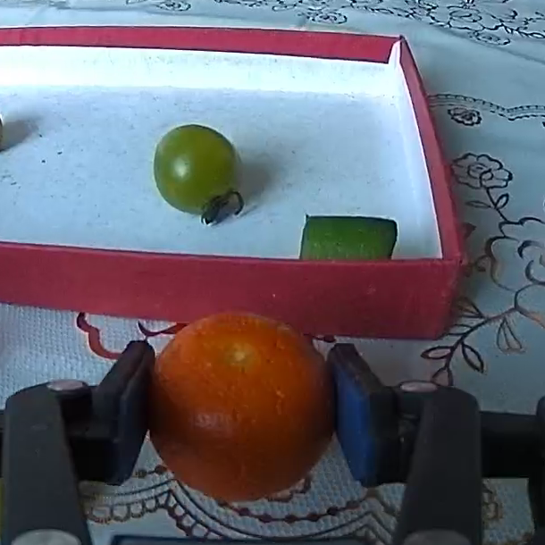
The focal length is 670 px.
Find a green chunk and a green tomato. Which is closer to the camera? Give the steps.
Green chunk: at (332, 238), depth ≈ 20.3 cm
Green tomato: at (194, 166), depth ≈ 24.8 cm
Compare the depths: 20.3 < 24.8
Closer: green chunk
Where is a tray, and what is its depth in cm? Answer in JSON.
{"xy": [60, 219], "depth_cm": 26.4}
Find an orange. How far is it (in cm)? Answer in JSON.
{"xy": [243, 416], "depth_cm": 11.5}
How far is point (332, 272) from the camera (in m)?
0.192
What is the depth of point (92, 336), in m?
0.213
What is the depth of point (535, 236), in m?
0.252
